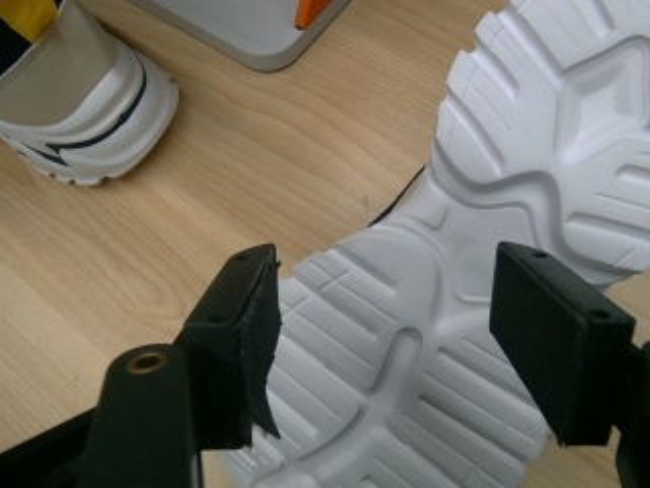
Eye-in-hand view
closest to lens, the white sole at (531, 204) or the spot at (240, 33): the white sole at (531, 204)
closer to viewer the spot at (53, 198) vs the spot at (494, 29): the spot at (494, 29)
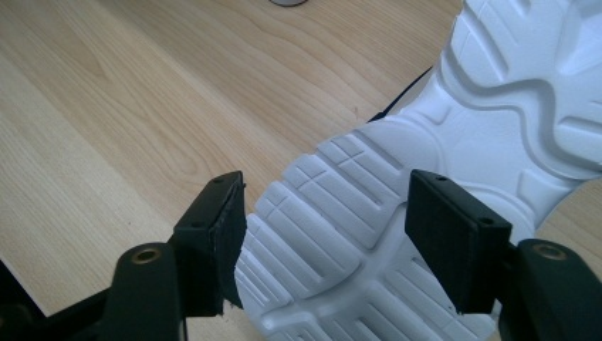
closest to lens, the spot at (161, 151) or the ridged white sole at (497, 91): the ridged white sole at (497, 91)
closer to viewer the spot at (183, 249) vs the spot at (385, 313): the spot at (183, 249)
